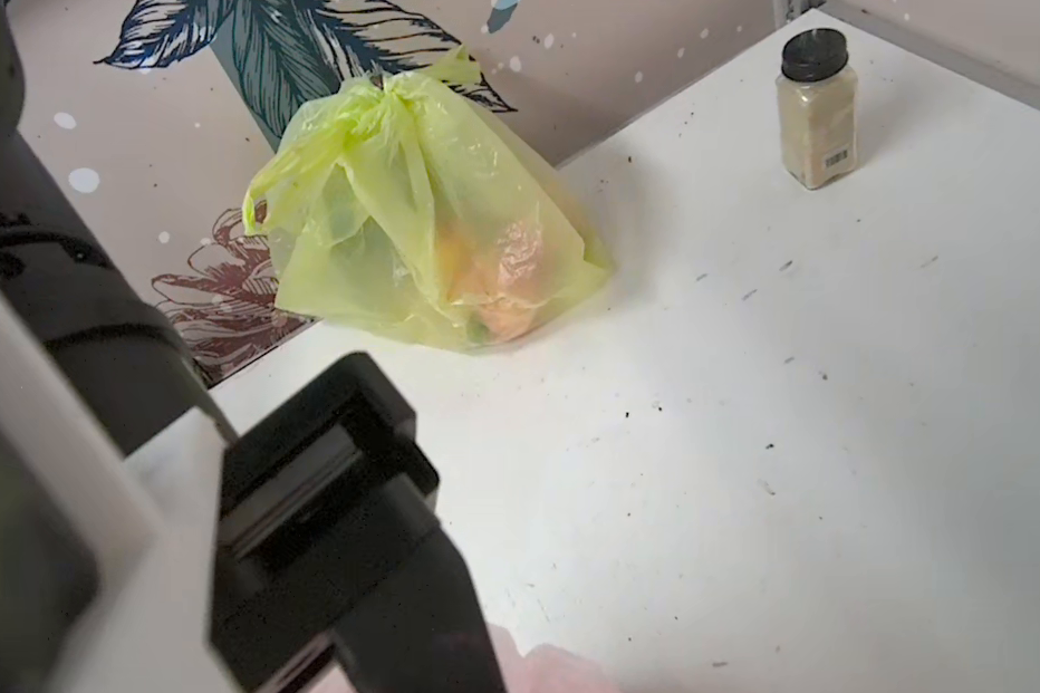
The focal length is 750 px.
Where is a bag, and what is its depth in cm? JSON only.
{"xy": [427, 233], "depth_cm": 56.6}
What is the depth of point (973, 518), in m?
0.414
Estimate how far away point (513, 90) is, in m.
0.747
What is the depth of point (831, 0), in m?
0.762
